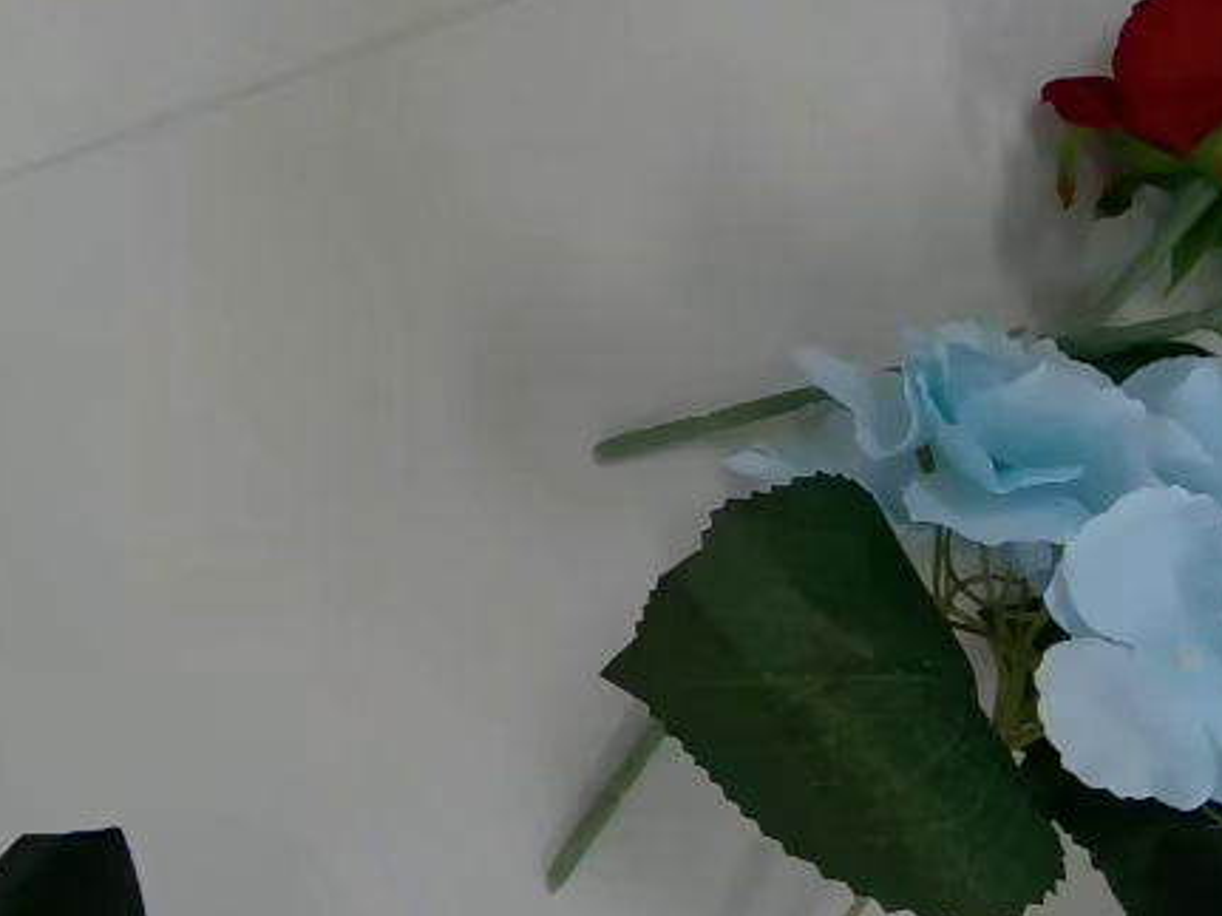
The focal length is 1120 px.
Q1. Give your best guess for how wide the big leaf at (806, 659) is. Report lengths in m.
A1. Something like 0.053 m.

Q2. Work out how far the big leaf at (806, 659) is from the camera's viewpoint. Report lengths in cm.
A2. 21.2 cm.

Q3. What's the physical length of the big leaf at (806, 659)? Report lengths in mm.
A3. I'd put the big leaf at (806, 659) at 90 mm.

